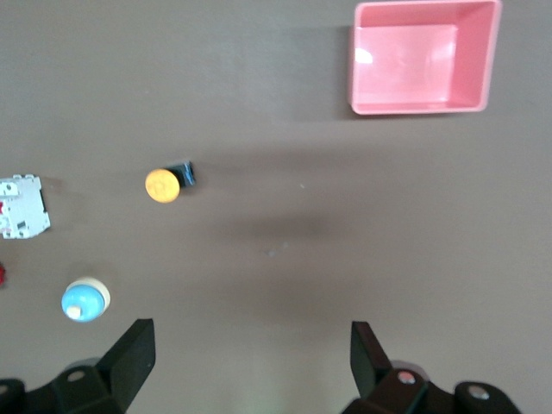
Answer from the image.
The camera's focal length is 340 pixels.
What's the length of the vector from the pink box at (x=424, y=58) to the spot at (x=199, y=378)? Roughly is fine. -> I'd say 60 cm.
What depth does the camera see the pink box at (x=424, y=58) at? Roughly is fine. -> Estimated at 41 cm.
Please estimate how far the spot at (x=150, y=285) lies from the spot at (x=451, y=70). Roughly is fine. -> I get 52 cm.
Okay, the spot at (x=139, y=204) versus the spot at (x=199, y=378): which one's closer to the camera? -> The spot at (x=139, y=204) sits closer.
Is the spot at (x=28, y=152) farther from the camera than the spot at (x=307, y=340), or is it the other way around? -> It's the spot at (x=307, y=340).
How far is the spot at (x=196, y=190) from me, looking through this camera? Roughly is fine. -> 47 cm or so.
